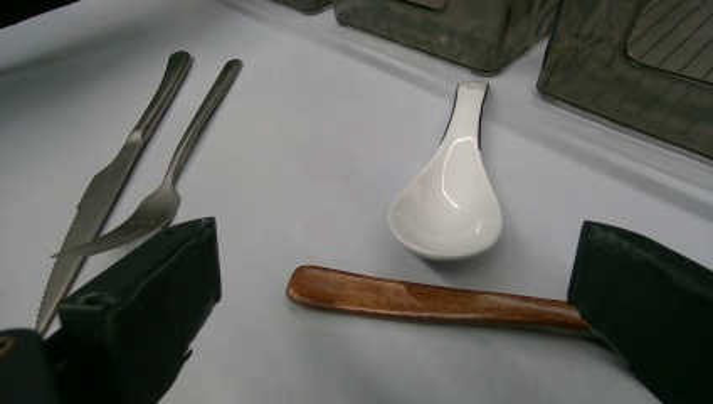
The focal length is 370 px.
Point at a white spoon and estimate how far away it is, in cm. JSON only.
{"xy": [444, 212], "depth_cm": 14.5}
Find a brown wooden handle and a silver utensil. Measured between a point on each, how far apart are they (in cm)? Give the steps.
Brown wooden handle: at (323, 288), depth ~ 13.7 cm
Silver utensil: at (155, 212), depth ~ 18.3 cm
Difference across the image ~ 9.3 cm
Depth difference = 18.3 - 13.7 = 4.6 cm
Distance = sqrt(difference across the image**2 + depth difference**2) = sqrt(9.3**2 + 4.6**2) = 10.4 cm
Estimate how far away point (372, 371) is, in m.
0.121
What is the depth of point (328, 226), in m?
0.163
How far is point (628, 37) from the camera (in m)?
0.150
